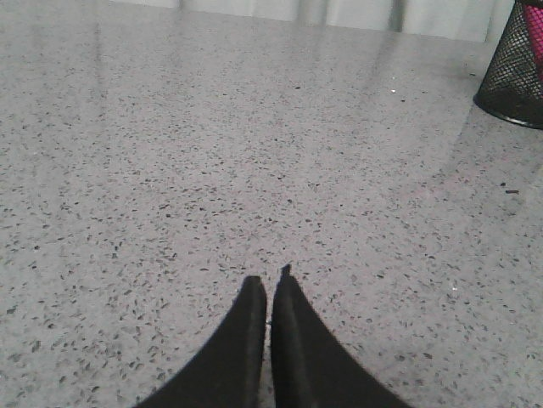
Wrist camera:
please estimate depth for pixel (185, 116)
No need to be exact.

Looks like 12 in.

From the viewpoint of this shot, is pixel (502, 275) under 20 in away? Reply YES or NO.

YES

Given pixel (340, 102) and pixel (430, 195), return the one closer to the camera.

Pixel (430, 195).

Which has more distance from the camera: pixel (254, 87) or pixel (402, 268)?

It's pixel (254, 87).

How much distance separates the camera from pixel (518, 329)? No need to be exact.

Estimated at 7 in.

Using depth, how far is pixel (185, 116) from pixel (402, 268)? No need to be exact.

They're about 7 in apart.

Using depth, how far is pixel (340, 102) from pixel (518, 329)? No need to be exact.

That's roughly 9 in.

